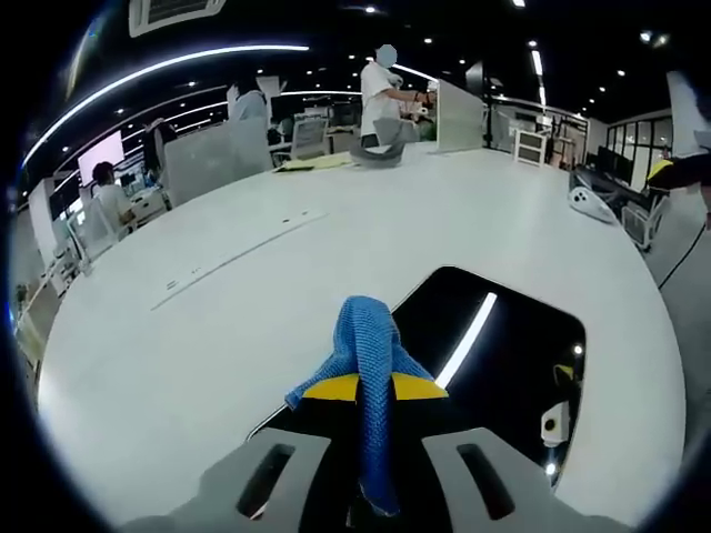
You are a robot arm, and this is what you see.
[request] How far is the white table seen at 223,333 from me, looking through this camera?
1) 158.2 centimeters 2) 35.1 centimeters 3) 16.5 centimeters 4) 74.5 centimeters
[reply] 3)
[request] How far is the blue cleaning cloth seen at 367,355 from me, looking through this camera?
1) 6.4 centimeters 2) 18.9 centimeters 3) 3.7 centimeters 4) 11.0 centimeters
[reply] 4)
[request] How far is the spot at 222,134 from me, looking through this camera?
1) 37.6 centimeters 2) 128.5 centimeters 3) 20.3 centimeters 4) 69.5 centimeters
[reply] 4)
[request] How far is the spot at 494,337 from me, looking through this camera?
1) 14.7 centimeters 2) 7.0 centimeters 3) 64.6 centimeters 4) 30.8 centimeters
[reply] 1)
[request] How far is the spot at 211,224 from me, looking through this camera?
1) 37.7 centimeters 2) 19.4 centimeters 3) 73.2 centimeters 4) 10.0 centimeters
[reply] 1)
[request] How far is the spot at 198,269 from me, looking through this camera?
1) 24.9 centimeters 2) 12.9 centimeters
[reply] 1)
